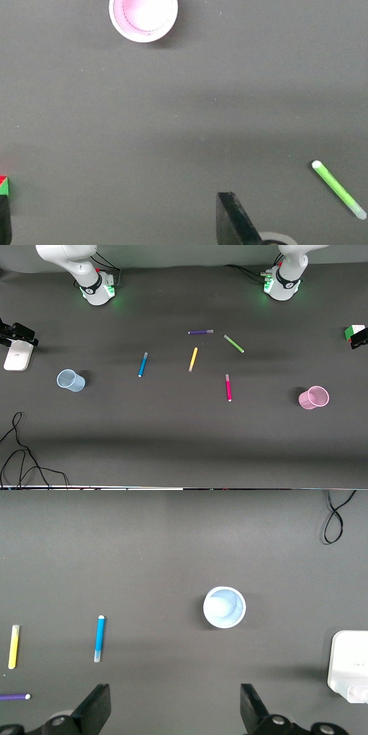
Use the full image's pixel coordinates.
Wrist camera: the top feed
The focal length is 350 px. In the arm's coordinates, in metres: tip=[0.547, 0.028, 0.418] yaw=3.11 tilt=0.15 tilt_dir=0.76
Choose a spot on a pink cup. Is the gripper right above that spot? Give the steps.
Pink cup: pixel (143, 7)
Spot straight below the gripper: (158, 71)
Error right in the image ~ -0.021 m
Error up in the image ~ 0.100 m
Image right, in the arm's axes = (cos(yaw), sin(yaw)) = (cos(3.11), sin(3.11)) = (-1.000, 0.032)
Image up, in the arm's axes = (-sin(yaw), cos(yaw)) = (-0.032, -1.000)
Move = error right * image right + error up * image up = -0.021 * (-1.000, 0.032) + 0.100 * (-0.032, -1.000) = (0.018, -0.101) m
New position = tip + move = (0.547, 0.028) + (0.018, -0.101) = (0.565, -0.073) m
Length of the move = sqrt(0.018**2 + (-0.101)**2) = 0.103 m
Lined up (within 0.02 m)? 0.103 >= 0.02, so no
